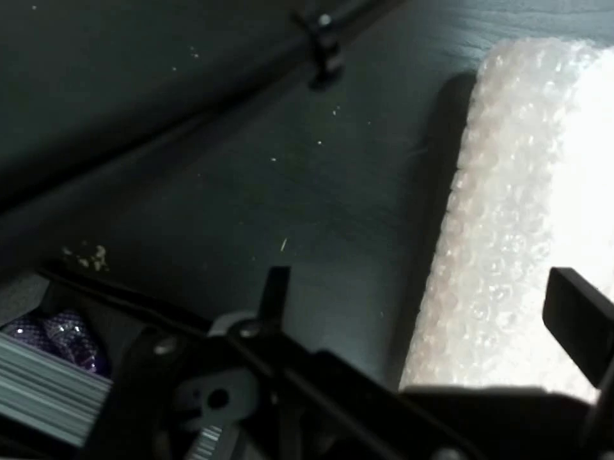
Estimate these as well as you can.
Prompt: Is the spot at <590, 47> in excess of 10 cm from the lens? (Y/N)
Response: Y

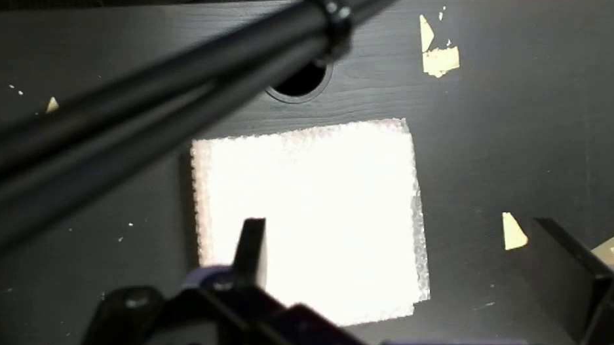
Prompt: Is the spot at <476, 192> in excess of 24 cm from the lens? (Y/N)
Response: Y

